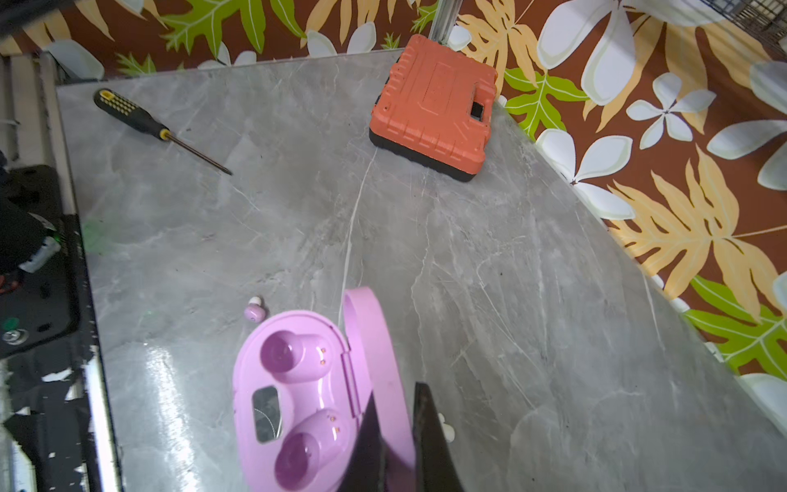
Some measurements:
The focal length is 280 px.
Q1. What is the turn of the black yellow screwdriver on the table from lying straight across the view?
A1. 22°

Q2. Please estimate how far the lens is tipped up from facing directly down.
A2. 31°

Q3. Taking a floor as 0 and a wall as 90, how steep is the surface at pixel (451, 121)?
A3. 3°

